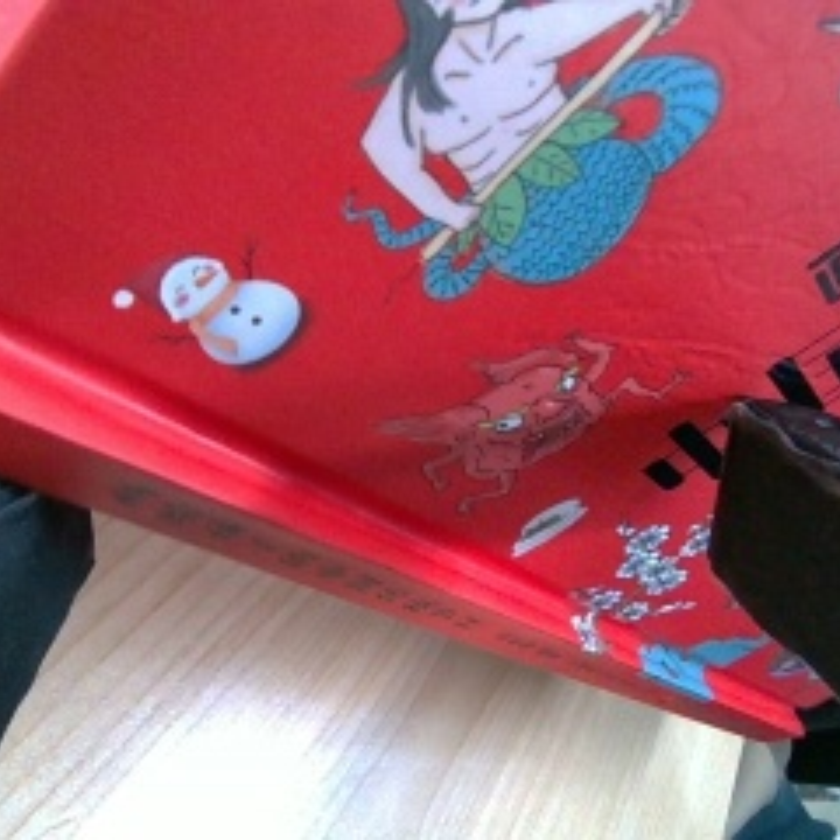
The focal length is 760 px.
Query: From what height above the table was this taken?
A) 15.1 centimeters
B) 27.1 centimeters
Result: A
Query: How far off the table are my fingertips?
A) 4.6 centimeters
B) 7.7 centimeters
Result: B
